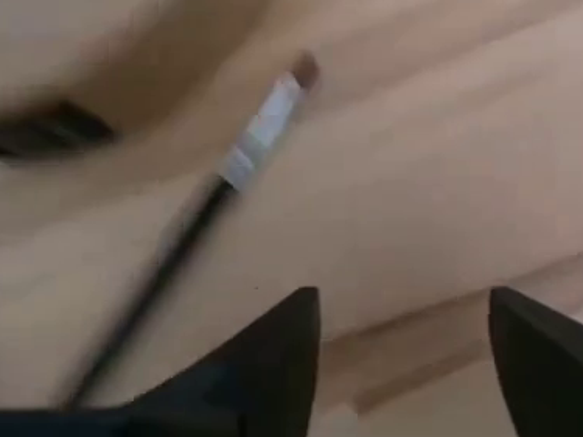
(1) depth from camera for the surface at <243, 134>
Solution: 13.4 cm
(2) What is the depth value of the surface at <268, 328>?
Solution: 8.5 cm
(3) Not the pixel distance, the real one: how far is the surface at <268, 328> from the surface at <181, 304>?
Solution: 5.1 cm
(4) Is the surface at <181, 304> nearer than 20 cm to the camera or not? Write 1 for yes and 0 for no.
Solution: 1
(5) Give me the depth of the surface at <122, 25>.
Solution: 11.0 cm
(6) Determine whether the surface at <280, 101> is located at a distance greater than 22 cm from the camera. Write 1 for yes and 0 for no.
Solution: 0
